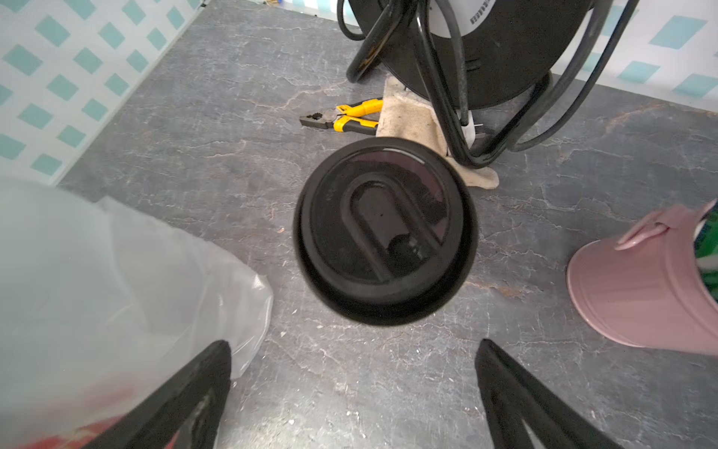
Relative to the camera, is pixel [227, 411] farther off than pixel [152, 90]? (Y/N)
N
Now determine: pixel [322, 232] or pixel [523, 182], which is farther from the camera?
Pixel [523, 182]
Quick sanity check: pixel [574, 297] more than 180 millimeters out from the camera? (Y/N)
Y
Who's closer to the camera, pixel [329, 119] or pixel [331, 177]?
Pixel [331, 177]
